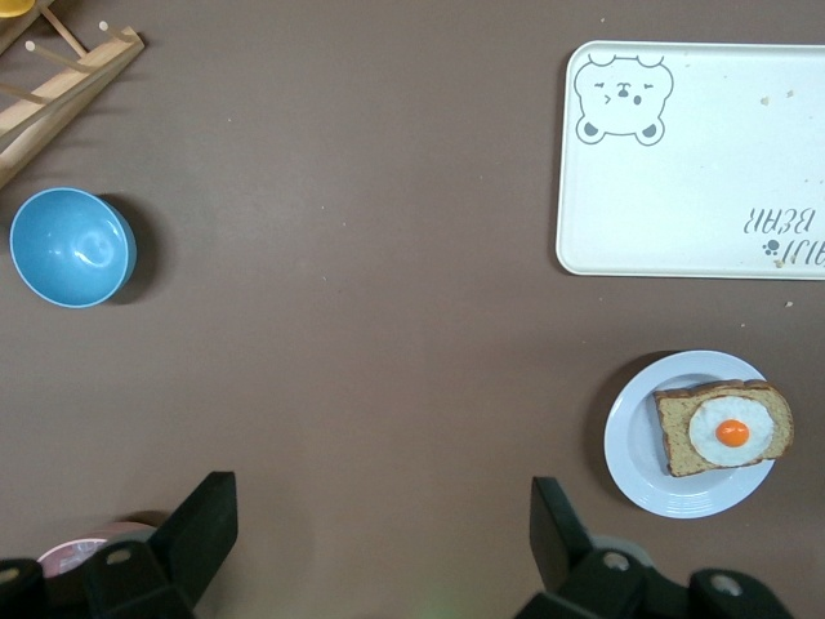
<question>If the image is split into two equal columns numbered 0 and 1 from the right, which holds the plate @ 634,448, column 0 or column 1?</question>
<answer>Column 0.</answer>
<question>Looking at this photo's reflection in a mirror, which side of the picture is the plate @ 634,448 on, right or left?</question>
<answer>Left.</answer>
